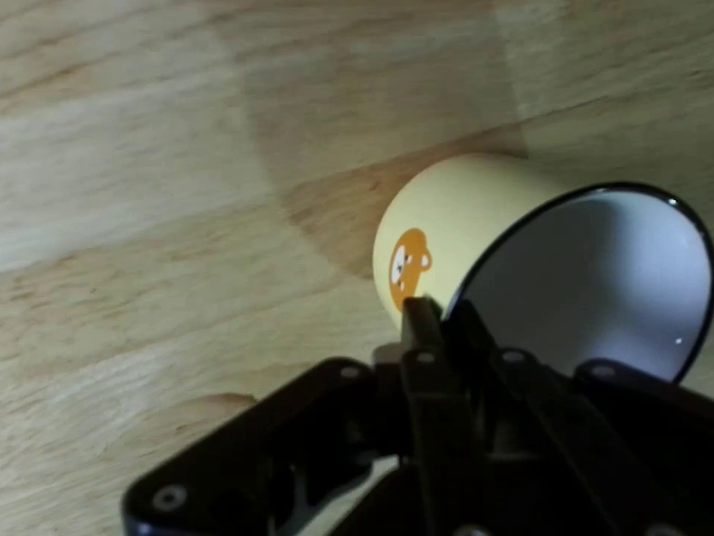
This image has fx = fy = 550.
(1) Measure how much further back the spot at (455, 130) is relative to the spot at (326, 45).
Solution: 3.1 centimeters.
(2) Measure how much further back the cup located at (482, 202) is relative to the spot at (177, 492).
Solution: 9.2 centimeters.
(3) Measure how much further back the spot at (126, 404) is relative to the spot at (24, 74).
Solution: 7.3 centimeters.
(4) What's the camera's distance to the spot at (26, 135)?
Solution: 17.9 centimeters.
(5) How far away from the viewer does the spot at (337, 116) sit?
Solution: 20.6 centimeters.
(6) Straight-line distance, the spot at (455, 130) to the cup located at (482, 202)?
Solution: 5.8 centimeters.
